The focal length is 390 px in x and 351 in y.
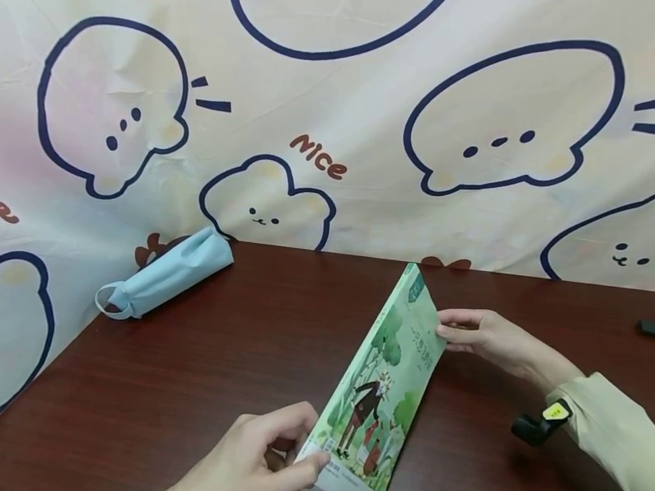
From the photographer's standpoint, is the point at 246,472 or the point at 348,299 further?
the point at 348,299

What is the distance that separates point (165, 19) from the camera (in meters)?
0.546

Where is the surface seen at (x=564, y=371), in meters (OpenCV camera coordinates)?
(0.251, 0.149, 0.422)

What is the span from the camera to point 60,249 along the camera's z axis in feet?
1.683

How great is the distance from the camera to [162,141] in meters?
0.649

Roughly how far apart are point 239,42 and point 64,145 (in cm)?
26.6

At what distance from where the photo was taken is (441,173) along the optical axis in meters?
0.616

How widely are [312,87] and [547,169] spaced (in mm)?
370

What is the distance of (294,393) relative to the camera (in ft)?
1.649

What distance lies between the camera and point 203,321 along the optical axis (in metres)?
0.610

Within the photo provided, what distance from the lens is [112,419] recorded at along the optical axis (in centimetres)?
47.4

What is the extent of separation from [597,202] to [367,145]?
1.150 ft

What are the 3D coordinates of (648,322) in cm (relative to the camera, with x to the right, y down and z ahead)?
(48.7, 13.1, 61.1)

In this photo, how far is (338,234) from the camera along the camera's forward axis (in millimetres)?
730

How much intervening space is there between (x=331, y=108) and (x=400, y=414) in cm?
45.1

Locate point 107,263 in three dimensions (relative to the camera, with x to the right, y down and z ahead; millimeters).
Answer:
(-349, 32, 611)

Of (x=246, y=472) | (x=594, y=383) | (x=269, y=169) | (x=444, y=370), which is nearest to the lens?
(x=246, y=472)

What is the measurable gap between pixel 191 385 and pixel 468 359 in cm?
37.8

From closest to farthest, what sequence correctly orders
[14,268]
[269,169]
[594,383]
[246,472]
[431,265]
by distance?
1. [246,472]
2. [594,383]
3. [14,268]
4. [269,169]
5. [431,265]

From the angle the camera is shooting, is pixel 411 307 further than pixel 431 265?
No

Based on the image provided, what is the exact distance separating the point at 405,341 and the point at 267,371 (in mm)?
217

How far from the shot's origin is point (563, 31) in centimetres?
47.5

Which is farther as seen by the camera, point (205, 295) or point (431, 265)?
point (431, 265)
